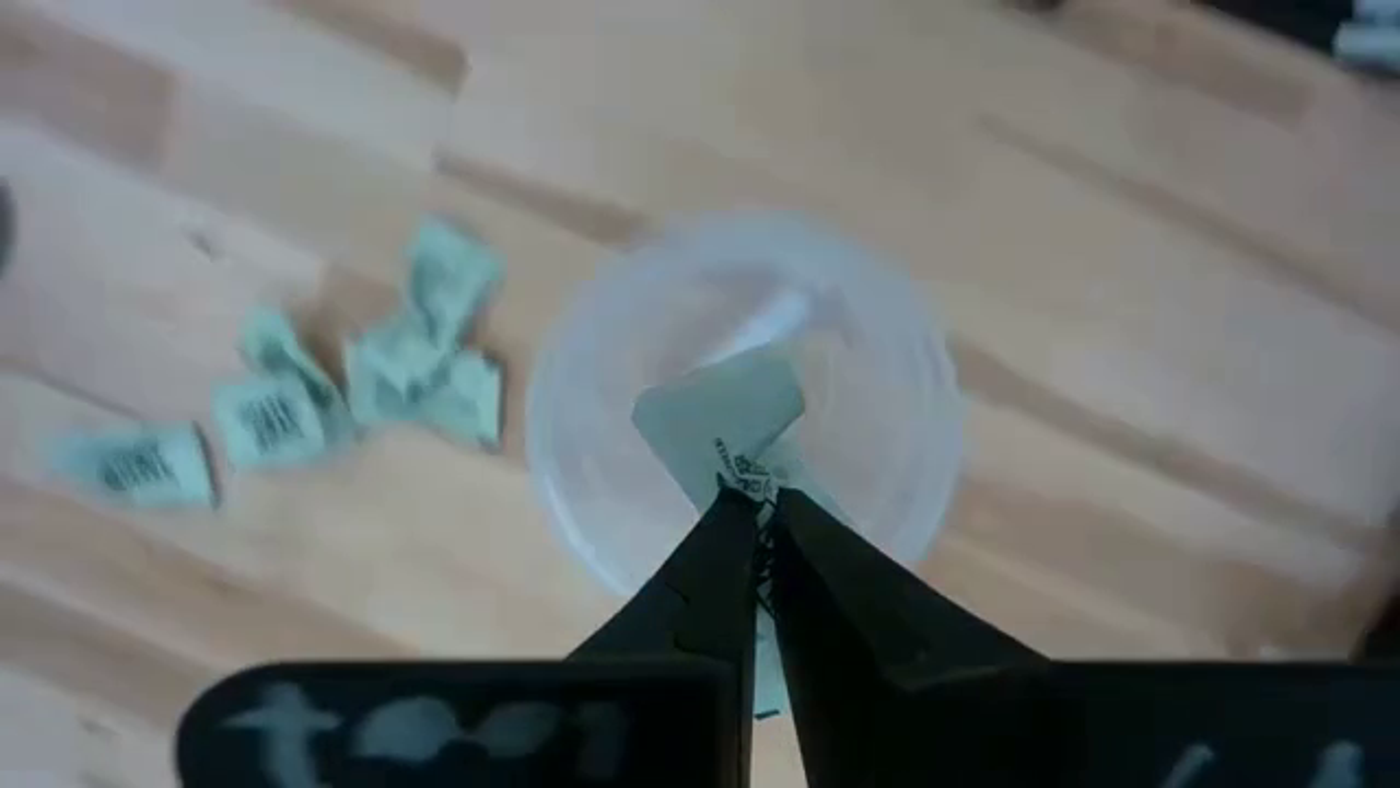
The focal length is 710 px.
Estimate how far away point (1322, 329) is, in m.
0.245
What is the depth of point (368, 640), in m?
0.288
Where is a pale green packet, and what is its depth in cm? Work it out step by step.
Position in the image: (138, 462)
Edges: (134, 427), (134, 504)
Apparent size = 504 - 427 = 77 px
Actual size ≈ 3.2 cm
Distance = focal length * actual size / apparent size = 710 * 3.2 / 77 = 29.5 cm
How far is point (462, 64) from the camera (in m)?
0.255
